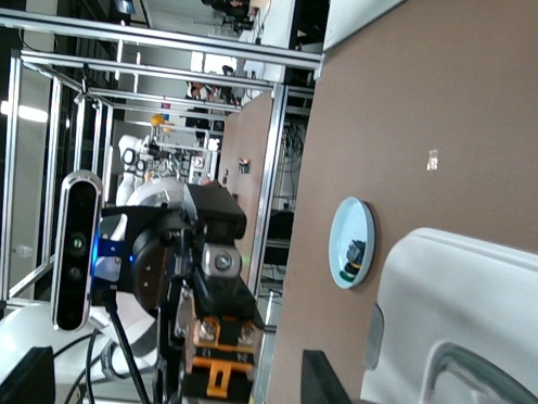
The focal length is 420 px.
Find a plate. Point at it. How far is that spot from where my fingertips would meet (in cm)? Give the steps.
Where the fingertips would meet: at (181, 358), depth ≈ 16.4 cm
Plate: at (351, 237), depth ≈ 83.0 cm
Ahead = object depth − fingertip depth = 83.0 − 16.4 = 66.6 cm
Right of the fingertips ≈ 29.4 cm
Down from the fingertips ≈ 0.2 cm
Distance = √(ahead² + right² + down²) = √(66.6² + 29.4² + 0.2²) = 72.8 cm
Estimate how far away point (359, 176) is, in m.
0.883
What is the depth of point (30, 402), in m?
0.130
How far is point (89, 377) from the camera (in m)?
0.545
